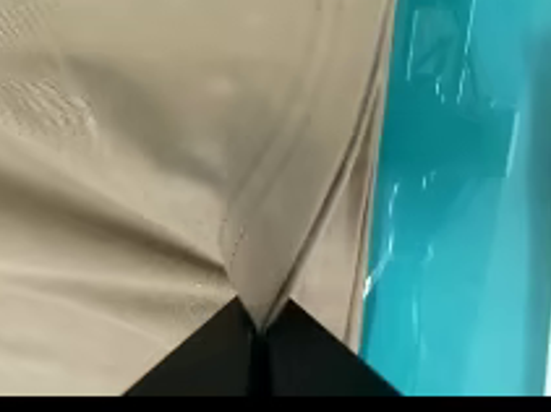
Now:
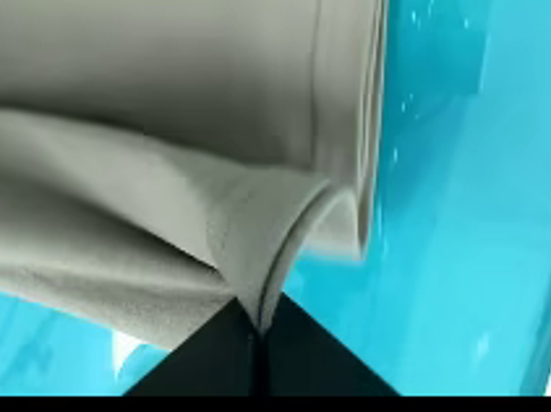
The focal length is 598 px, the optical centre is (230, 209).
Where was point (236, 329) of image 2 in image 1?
on the gripper
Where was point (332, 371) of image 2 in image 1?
on the gripper
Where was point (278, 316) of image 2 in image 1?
on the gripper
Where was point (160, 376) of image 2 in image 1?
on the gripper
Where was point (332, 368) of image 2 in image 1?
on the gripper
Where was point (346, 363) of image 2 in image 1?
on the gripper
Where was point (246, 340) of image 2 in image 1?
on the gripper
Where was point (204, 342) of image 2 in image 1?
on the gripper
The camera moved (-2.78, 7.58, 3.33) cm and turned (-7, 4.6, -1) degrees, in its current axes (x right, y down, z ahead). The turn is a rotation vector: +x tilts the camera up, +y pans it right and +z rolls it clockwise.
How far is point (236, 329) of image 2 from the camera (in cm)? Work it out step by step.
Same point in image 1: it moves with the camera, so can't triangulate
Depth ~ 13.3 cm
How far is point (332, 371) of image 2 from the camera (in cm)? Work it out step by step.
Same point in image 1: it moves with the camera, so can't triangulate
Depth ~ 11.2 cm
